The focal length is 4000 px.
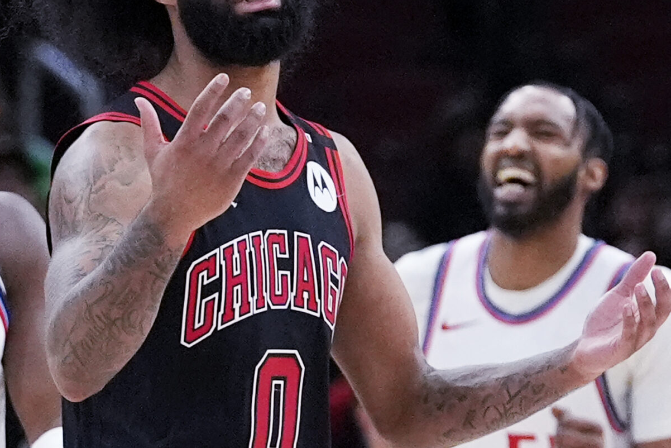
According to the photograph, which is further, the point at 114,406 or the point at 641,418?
the point at 641,418

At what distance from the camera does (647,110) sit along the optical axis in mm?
24211

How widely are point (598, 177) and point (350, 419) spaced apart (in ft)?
14.3

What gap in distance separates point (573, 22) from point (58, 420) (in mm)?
16940

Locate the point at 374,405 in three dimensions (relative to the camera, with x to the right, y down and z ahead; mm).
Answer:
(81, 379, 8383)

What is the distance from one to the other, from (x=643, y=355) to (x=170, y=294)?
327cm

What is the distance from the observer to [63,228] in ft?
24.2

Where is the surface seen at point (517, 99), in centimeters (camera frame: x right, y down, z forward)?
(51, -35, 1127)

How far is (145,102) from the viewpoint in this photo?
291 inches

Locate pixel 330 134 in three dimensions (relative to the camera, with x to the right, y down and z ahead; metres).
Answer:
(-0.01, -0.19, 8.35)

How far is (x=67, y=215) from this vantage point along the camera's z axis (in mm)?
7376

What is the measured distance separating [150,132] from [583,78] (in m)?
14.8

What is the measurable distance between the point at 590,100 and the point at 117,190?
13.0 m

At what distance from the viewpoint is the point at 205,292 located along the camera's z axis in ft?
24.1

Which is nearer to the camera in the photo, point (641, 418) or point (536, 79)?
point (641, 418)

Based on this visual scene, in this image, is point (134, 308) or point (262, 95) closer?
point (134, 308)

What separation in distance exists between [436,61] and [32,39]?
5.39 m

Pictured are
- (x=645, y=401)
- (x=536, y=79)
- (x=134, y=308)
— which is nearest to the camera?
(x=134, y=308)

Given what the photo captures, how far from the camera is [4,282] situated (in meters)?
8.99

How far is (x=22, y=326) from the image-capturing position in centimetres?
891

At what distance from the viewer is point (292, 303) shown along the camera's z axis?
7.55 meters

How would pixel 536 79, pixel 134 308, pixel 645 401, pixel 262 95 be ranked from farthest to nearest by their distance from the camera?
pixel 536 79 > pixel 645 401 > pixel 262 95 > pixel 134 308

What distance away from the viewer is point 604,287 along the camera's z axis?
35.5 ft
